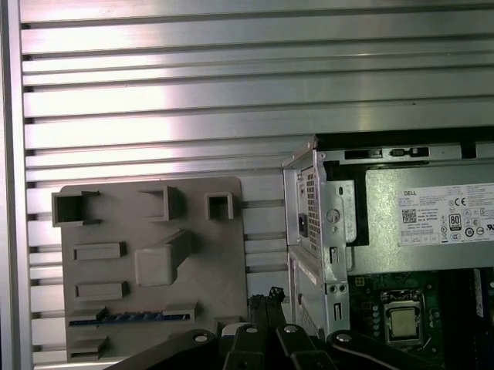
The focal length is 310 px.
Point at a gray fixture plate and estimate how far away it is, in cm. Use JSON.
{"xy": [210, 280], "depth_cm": 36.7}
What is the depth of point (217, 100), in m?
0.38
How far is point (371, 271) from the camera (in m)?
0.22
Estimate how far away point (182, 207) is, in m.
0.37
